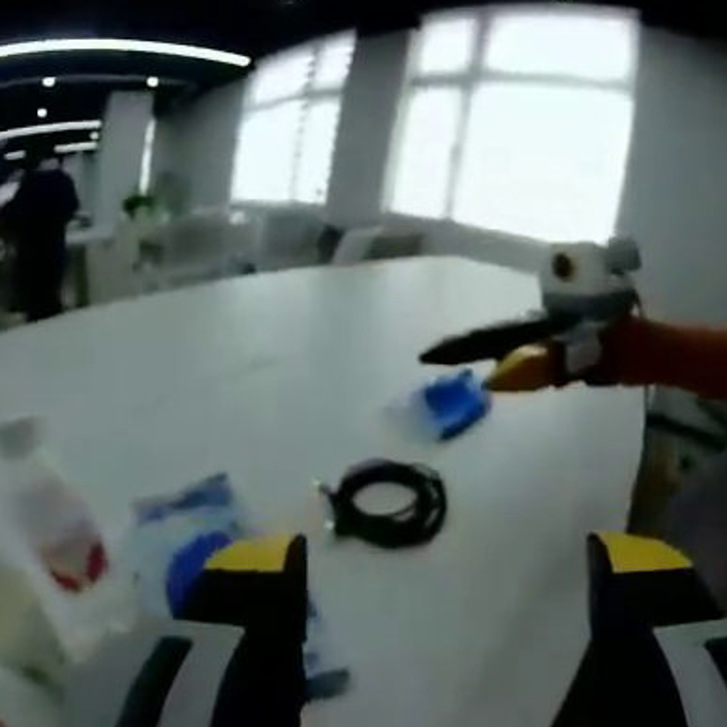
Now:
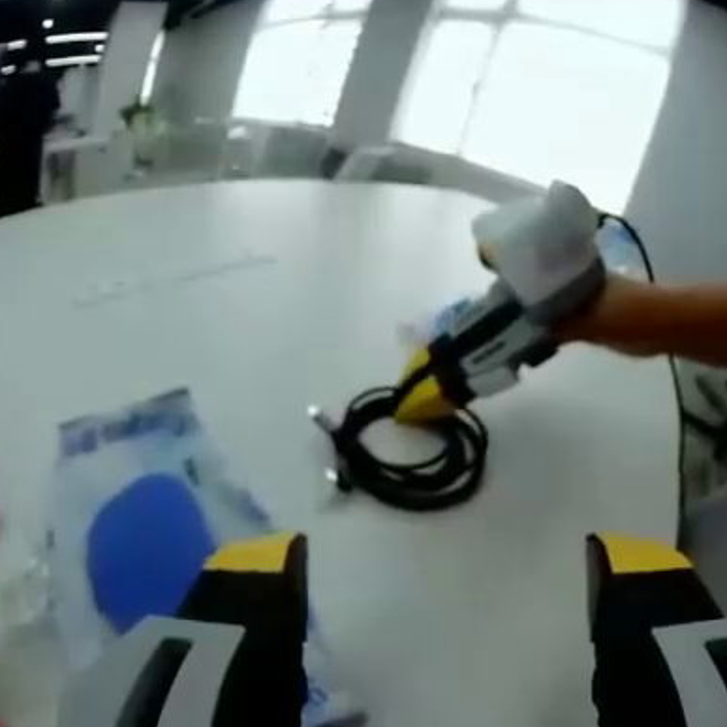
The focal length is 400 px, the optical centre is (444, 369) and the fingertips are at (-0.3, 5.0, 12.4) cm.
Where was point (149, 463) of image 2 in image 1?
[204, 525]
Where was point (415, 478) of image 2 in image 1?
[393, 524]
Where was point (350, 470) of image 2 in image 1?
[344, 522]
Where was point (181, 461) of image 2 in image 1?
[227, 522]
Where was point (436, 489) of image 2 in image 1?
[408, 530]
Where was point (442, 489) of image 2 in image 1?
[412, 530]
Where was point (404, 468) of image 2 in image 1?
[385, 517]
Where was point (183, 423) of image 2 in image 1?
[226, 497]
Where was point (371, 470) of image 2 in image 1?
[360, 521]
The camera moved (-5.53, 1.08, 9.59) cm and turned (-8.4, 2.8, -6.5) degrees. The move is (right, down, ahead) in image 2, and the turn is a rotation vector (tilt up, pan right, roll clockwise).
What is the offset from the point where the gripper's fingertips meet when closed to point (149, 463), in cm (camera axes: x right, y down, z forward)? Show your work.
Same point in image 1: (204, 525)
Lens distortion: too large to triangulate
Depth ≈ 18.2 cm
Right of the camera ≈ -17.3 cm
Down from the camera ≈ 5.5 cm
From the fingertips = (right, down, depth) − fingertips = (-17.3, 5.5, 18.2) − (-0.3, 5.0, 12.4) = (-17.0, 0.5, 5.8) cm
Between the fingers? no
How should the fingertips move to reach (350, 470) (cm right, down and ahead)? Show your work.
Same point in image 1: (344, 522)
Lens distortion: too large to triangulate
Depth ≈ 23.8 cm
Right of the camera ≈ -5.8 cm
Down from the camera ≈ 6.3 cm
From the fingertips = (right, down, depth) − fingertips = (-5.8, 6.3, 23.8) − (-0.3, 5.0, 12.4) = (-5.5, 1.3, 11.4) cm
Between the fingers? no
